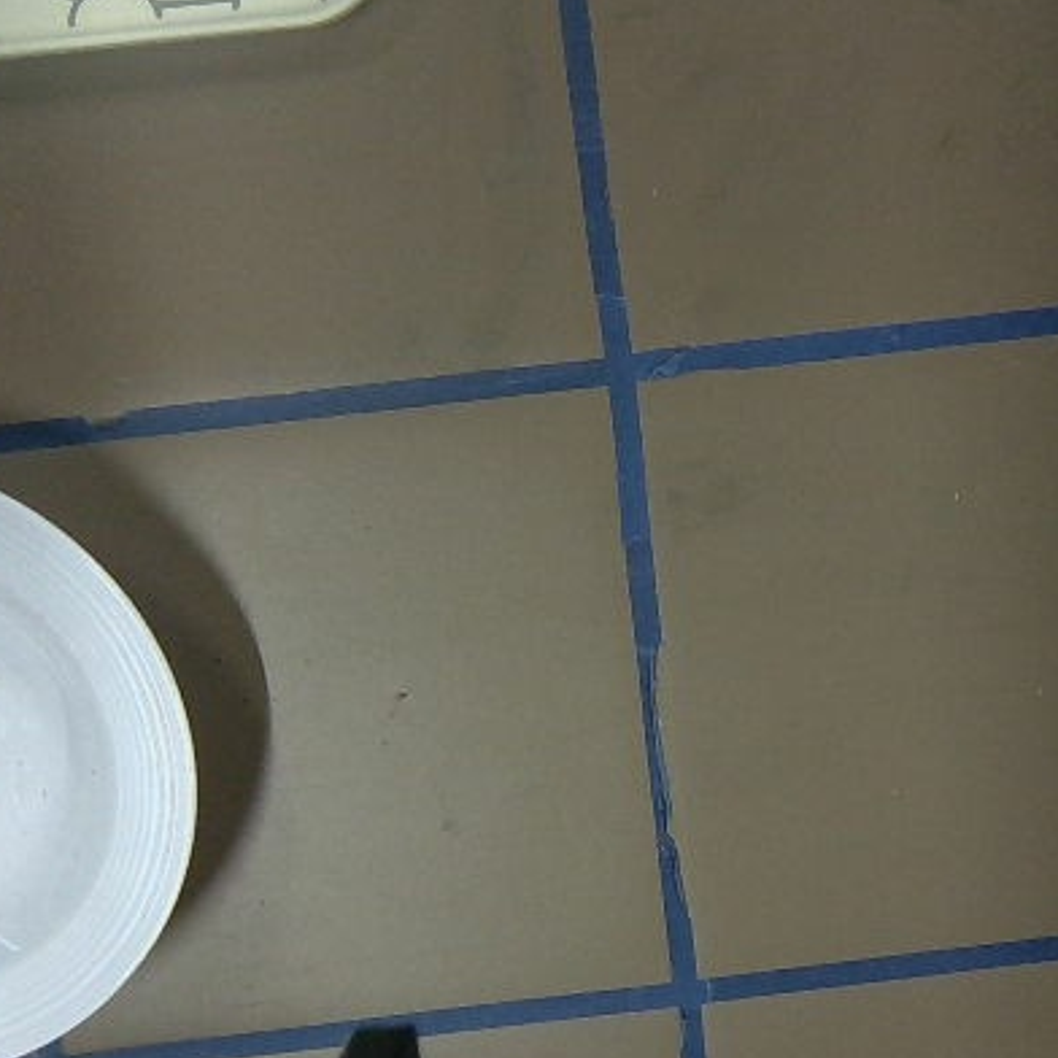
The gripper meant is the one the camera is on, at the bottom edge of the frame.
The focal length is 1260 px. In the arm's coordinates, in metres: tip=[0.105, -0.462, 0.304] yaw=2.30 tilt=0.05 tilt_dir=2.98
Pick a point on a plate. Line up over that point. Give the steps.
Plate: at (14, 808)
Where the gripper would land: (706, 682)
Error right in the image ~ -0.255 m
Error up in the image ~ -0.041 m
Image right, in the arm's axes = (cos(yaw), sin(yaw)) = (cos(2.30), sin(2.30)) = (-0.666, 0.746)
Image up, in the arm's axes = (-sin(yaw), cos(yaw)) = (-0.746, -0.666)
Move = error right * image right + error up * image up = -0.255 * (-0.666, 0.746) + (-0.041) * (-0.746, -0.666) = (0.200, -0.163) m
Target = tip + move = (0.105, -0.462) + (0.200, -0.163) = (0.305, -0.625) m
Distance to move = sqrt(0.200**2 + (-0.163)**2) = 0.258 m
Lined up before moving (within 0.02 m)? 0.258 >= 0.02, so no
